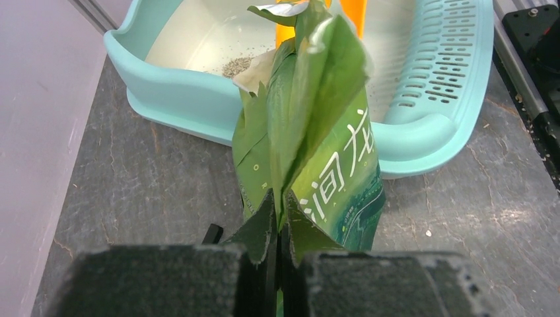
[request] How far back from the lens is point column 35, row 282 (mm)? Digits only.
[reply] 422
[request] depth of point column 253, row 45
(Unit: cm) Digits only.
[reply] 52.8
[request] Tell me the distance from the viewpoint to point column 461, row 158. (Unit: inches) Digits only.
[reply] 14.4
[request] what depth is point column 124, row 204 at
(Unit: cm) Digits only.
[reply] 44.9
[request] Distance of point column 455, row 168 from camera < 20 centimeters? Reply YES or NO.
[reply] NO
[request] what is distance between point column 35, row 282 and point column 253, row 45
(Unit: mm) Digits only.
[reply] 517
